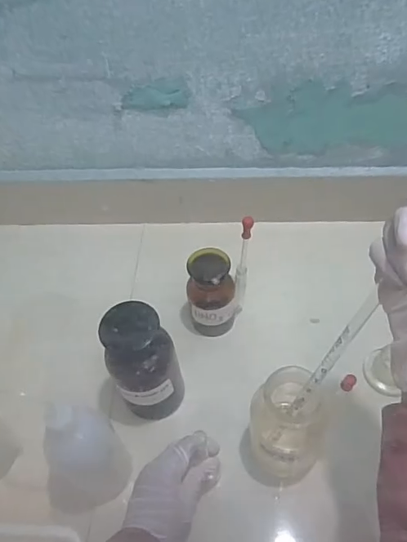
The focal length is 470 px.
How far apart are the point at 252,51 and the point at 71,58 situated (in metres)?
0.24

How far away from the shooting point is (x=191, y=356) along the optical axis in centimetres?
66.2

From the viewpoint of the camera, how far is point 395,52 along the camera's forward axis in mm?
613

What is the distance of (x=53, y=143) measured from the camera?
29.70 inches

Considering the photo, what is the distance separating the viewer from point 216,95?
26.43 inches

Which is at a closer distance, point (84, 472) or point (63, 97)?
point (84, 472)

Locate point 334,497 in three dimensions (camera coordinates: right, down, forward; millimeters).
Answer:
(155, 269, 538)

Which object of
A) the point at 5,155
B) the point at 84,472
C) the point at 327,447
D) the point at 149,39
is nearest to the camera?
the point at 84,472

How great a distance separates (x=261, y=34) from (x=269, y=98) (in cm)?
8.8

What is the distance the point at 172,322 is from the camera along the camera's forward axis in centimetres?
70.3

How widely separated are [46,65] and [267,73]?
0.30 m

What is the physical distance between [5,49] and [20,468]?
561 mm

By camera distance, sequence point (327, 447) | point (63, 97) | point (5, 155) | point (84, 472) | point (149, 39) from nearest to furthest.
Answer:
point (84, 472) → point (327, 447) → point (149, 39) → point (63, 97) → point (5, 155)

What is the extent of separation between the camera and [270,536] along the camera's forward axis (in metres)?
0.53

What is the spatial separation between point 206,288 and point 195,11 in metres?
0.35

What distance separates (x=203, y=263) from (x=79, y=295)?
269 millimetres

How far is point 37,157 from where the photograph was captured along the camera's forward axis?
77.4 cm

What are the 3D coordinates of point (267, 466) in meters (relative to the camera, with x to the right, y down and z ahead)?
(0.078, 0.239, 0.557)

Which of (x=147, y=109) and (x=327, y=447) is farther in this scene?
(x=147, y=109)

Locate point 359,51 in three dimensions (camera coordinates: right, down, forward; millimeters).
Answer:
(202, -284, 614)

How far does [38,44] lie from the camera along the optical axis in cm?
63.8

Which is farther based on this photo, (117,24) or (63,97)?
(63,97)

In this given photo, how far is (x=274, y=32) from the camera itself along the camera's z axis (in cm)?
60.1
